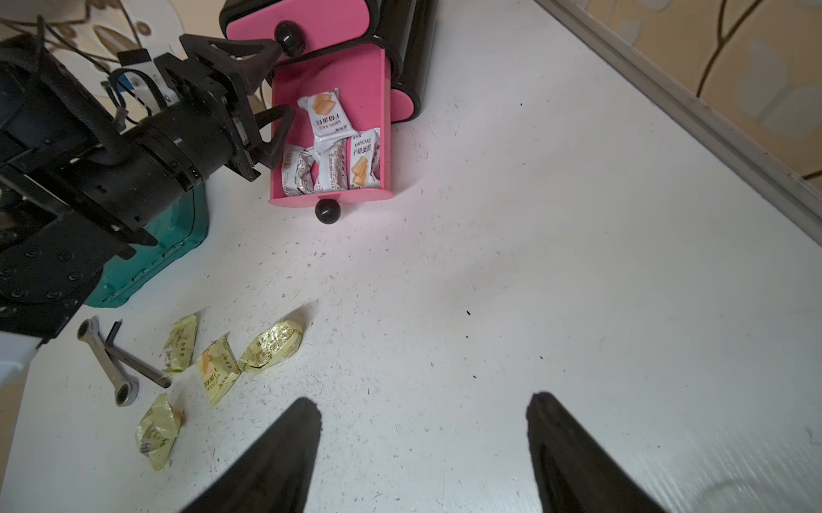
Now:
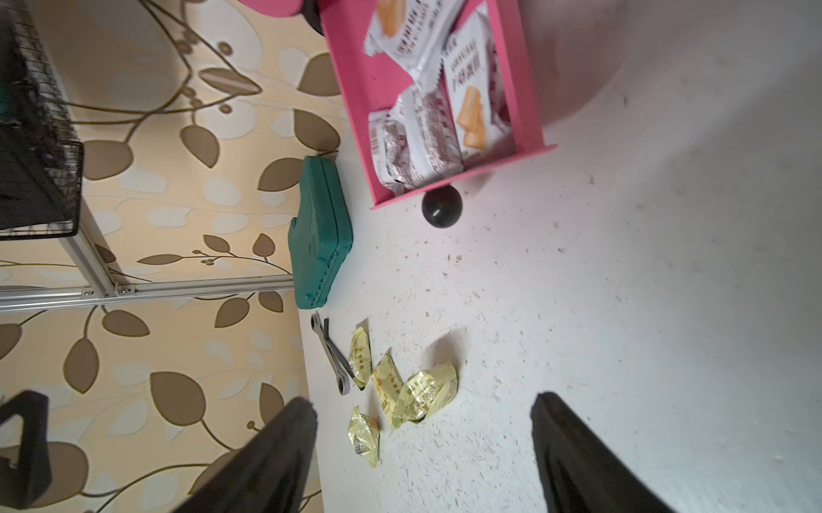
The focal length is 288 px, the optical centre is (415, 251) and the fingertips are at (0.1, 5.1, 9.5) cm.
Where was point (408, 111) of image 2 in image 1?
[324, 153]
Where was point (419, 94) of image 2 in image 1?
[334, 148]
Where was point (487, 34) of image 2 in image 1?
[376, 140]
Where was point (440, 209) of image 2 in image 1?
[328, 211]
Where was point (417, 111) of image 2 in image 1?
[330, 155]
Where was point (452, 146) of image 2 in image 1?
[344, 180]
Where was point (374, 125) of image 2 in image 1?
[290, 151]
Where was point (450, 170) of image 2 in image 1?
[341, 190]
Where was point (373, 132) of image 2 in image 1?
[288, 155]
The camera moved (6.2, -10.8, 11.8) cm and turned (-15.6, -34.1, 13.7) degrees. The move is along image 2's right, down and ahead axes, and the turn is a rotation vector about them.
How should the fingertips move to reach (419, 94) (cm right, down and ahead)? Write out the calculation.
Match in image 1: (334, 148)
Lens distortion: small
Corrected for the turn = (334, 148) rotated by (15.6, 34.1, -13.7) degrees = (475, 53)
Parallax in x = 475 - 419 = 56 px
Pixels from centre = 475 - 415 = 60 px
Depth = (focal length * move right - pixels from centre * move ahead) / parallax = (288 * 6.2 - 60 * 11.8) / 56 = (1785.6 - 708) / 56 = 1077.6 / 56 = 19.2 cm
Right of the camera ≈ 0.2 cm
Down from the camera ≈ -9.7 cm
Offset = (right, down, depth) - fingertips = (0.2, -9.7, 19.2) - (0.1, 5.1, 9.5) = (0.1, -14.8, 9.7) cm
Between the fingers? no
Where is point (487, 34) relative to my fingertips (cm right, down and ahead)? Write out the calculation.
Match in image 1: (376, 140)
Lens distortion: small, but non-square pixels can throw off triangulation
Depth by eye ≈ 14.3 cm
Right of the camera ≈ 3.6 cm
Down from the camera ≈ -10.1 cm
Offset = (right, down, depth) - fingertips = (3.6, -10.1, 14.3) - (0.1, 5.1, 9.5) = (3.5, -15.2, 4.8) cm
Between the fingers? no
